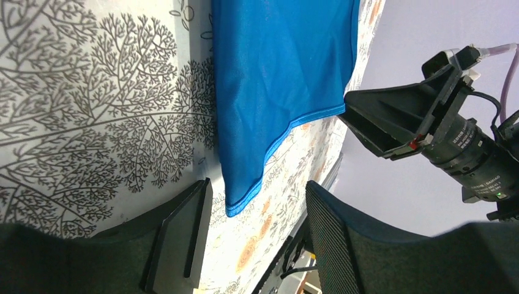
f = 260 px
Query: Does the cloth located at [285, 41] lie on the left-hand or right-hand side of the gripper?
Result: right
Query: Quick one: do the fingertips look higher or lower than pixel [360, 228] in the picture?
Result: higher
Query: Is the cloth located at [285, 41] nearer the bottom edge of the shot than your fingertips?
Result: no
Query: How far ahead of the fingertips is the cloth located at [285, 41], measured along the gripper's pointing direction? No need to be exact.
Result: about 0.08 m
